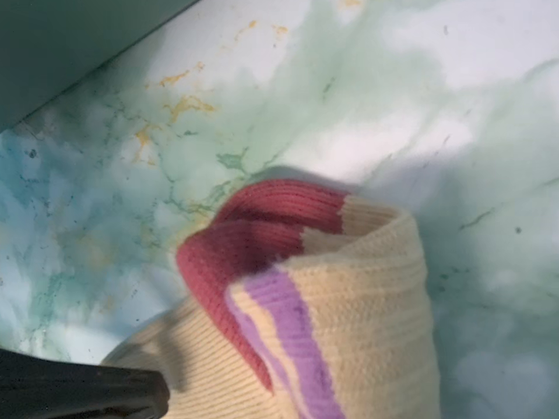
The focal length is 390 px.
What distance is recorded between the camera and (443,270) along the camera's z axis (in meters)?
0.086

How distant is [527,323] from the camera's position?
2.85 inches

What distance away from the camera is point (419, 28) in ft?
0.284

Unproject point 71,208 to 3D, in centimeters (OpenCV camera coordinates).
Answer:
(-10.2, 0.1, 23.4)

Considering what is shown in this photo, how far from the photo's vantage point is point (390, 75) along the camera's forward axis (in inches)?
3.65

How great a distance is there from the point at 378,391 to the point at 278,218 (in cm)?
5.6

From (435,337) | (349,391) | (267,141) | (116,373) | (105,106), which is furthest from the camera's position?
(105,106)

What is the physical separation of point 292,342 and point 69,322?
0.219 metres

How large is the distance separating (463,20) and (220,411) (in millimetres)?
132

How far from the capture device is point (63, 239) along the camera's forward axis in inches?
9.72

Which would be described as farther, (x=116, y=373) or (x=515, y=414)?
(x=116, y=373)

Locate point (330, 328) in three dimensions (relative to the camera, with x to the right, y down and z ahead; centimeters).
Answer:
(1.0, 2.0, 6.9)

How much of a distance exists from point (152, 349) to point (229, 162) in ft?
0.264

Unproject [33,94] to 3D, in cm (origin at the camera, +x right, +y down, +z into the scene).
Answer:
(-10.5, -4.7, 21.2)

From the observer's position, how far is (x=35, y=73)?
18.8 centimetres

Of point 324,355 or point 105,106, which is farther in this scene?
point 105,106

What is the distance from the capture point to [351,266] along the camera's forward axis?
0.225 ft

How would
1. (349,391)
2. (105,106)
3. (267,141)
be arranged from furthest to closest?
1. (105,106)
2. (267,141)
3. (349,391)

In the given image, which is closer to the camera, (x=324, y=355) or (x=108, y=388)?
(x=324, y=355)

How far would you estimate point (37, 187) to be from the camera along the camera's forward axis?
0.265 meters

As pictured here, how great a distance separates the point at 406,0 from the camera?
0.291ft

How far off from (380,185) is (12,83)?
169 millimetres
